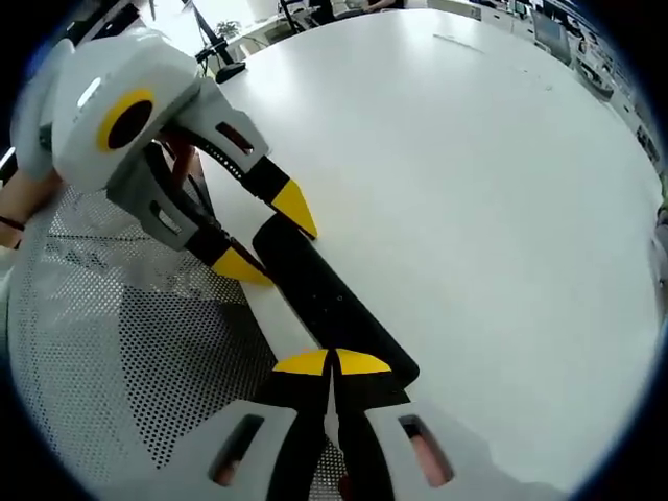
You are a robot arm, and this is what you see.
Weighing the remote located at (329, 303) against point (225, 225) for camera distance, the nearer is the remote located at (329, 303).
Weighing point (410, 206) against point (482, 356) for camera distance, the nearer is point (482, 356).
Weighing point (443, 232) against point (301, 234) for camera distance, the nearer is point (443, 232).
In camera coordinates, point (444, 129) has a depth of 7.0 inches.
